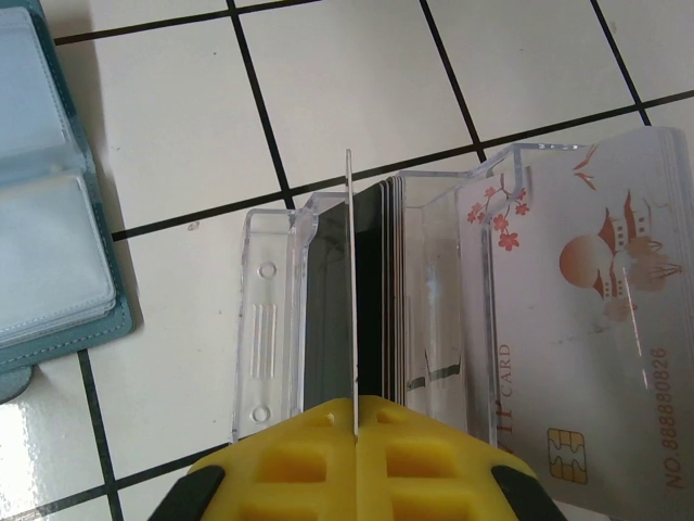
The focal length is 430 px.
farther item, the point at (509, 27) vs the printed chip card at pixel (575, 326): The point at (509, 27).
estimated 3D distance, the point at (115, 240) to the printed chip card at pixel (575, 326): 17.9 cm.
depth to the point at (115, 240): 18.6 cm.
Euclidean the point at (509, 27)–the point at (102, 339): 25.5 cm.
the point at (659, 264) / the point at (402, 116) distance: 14.9 cm.
